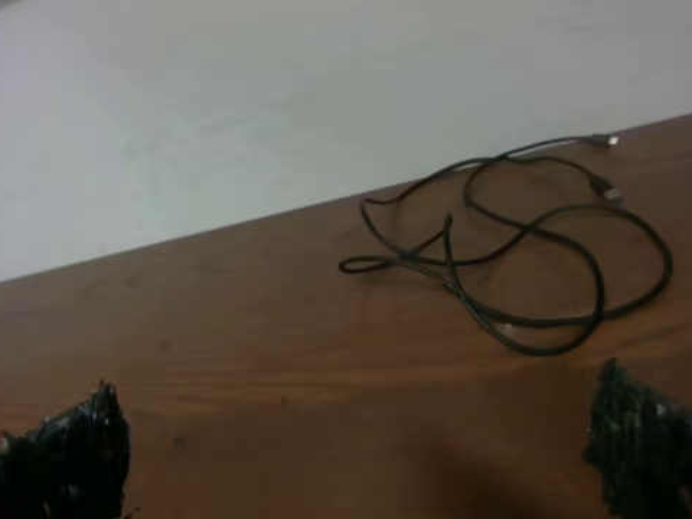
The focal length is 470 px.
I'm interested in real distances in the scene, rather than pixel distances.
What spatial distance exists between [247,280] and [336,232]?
0.11 meters

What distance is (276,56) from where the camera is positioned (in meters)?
0.55

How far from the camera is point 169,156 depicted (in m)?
0.64

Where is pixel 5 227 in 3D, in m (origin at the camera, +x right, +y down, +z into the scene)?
(-0.547, -0.052, 0.743)

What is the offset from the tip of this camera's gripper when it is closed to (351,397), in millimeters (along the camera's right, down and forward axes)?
(4, 61, 232)

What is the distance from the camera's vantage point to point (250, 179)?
25.30 inches

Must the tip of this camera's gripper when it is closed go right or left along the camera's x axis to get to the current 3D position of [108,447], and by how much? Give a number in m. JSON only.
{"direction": "left", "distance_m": 0.046}

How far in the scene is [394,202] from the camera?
555mm

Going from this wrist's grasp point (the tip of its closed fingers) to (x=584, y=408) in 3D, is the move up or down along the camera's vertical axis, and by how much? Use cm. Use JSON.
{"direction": "down", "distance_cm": 4.9}

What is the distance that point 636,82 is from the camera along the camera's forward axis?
52.1 centimetres

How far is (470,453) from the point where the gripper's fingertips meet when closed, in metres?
0.20

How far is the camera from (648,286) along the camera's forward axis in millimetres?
318

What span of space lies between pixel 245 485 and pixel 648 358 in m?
0.26

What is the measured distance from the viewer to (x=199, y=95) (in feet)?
1.93

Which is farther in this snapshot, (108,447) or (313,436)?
(313,436)

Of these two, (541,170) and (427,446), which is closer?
(427,446)

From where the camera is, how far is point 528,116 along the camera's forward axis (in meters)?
0.56

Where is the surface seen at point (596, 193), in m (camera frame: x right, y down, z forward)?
(0.232, -0.061, 0.431)

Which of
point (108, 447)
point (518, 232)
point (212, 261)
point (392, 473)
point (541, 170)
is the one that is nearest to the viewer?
point (108, 447)

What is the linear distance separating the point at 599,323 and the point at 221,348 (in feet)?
1.01

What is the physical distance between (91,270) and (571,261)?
66.3 cm

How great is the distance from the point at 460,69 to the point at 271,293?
334mm

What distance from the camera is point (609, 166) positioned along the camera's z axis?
461mm

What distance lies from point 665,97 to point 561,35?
14.2 centimetres

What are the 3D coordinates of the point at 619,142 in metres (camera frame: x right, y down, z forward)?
(0.292, -0.126, 0.496)

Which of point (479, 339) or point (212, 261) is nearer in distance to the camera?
point (479, 339)

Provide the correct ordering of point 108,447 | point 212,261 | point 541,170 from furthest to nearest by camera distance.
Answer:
1. point 212,261
2. point 541,170
3. point 108,447
